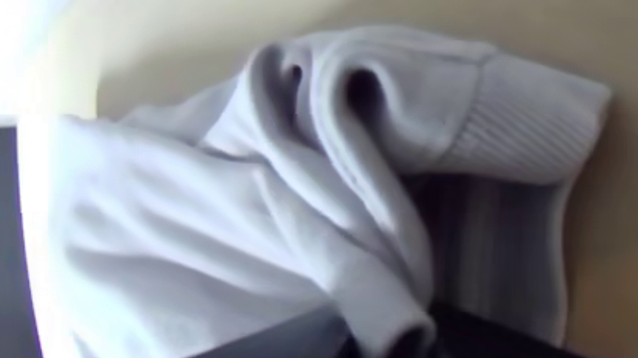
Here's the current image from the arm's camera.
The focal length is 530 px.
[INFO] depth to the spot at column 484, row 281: 9.4 cm
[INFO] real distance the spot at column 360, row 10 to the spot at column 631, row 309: 8.7 cm
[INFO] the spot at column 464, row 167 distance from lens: 8.4 cm
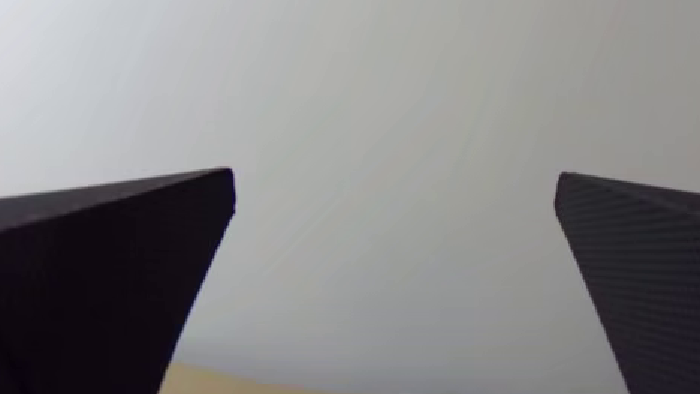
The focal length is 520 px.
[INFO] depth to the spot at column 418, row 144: 65.2 cm
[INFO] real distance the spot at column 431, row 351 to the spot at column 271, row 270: 23.8 cm
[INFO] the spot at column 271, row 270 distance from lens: 68.5 cm
